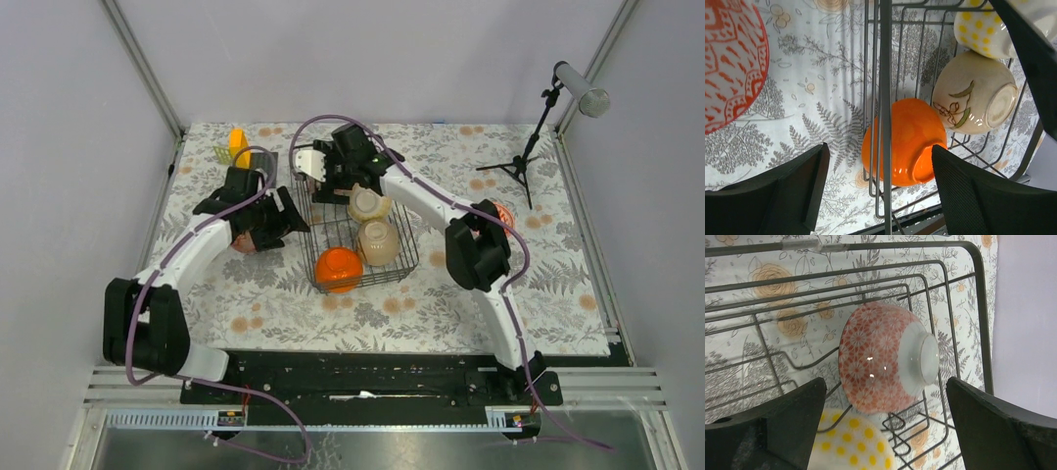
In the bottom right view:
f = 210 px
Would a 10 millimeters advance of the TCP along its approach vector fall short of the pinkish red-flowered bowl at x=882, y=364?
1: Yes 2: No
1
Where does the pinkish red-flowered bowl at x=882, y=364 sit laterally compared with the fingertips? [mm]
Left: 2 millimeters
